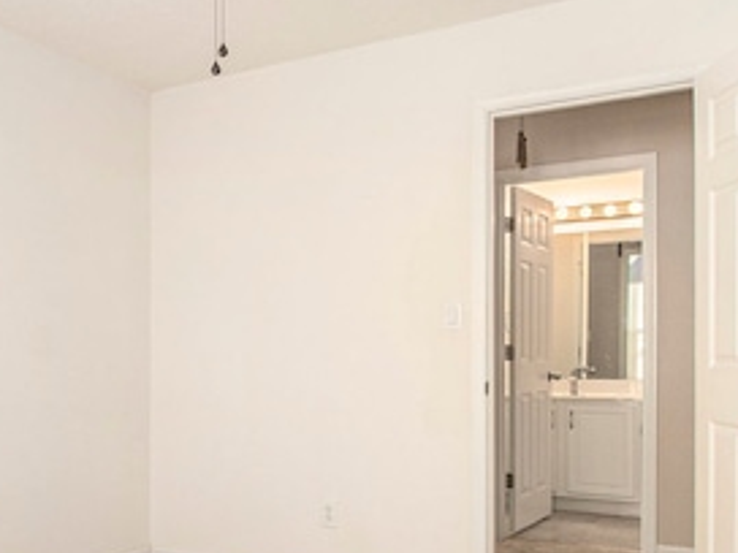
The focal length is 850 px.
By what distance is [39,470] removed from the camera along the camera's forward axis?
350 centimetres

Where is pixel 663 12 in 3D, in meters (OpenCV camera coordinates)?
(1.04, -0.96, 3.66)

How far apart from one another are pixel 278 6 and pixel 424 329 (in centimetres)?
148

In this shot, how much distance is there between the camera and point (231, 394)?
13.7 feet

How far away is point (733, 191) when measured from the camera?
10.4 ft

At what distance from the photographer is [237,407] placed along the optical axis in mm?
4175

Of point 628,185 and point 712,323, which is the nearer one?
point 712,323

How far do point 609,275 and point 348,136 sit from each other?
3.54 metres

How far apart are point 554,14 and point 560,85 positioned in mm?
292

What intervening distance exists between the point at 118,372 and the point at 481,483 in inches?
71.3

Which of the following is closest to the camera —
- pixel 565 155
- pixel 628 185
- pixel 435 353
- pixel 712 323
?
pixel 712 323

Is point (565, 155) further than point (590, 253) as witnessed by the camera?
No

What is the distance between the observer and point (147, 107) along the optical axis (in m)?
4.49

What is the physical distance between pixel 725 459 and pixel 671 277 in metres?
1.96

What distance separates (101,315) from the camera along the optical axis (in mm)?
4003

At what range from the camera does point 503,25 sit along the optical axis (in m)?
3.87

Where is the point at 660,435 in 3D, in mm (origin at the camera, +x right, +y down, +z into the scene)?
(1487, 867, 4866)

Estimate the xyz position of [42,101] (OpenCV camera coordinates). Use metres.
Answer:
(-1.47, -0.79, 3.70)

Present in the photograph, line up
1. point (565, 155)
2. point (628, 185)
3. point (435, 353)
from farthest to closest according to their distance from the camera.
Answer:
point (628, 185) > point (565, 155) > point (435, 353)

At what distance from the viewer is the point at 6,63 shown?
3.51 meters

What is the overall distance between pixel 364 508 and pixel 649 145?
8.30 ft

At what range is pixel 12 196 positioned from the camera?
3.49m
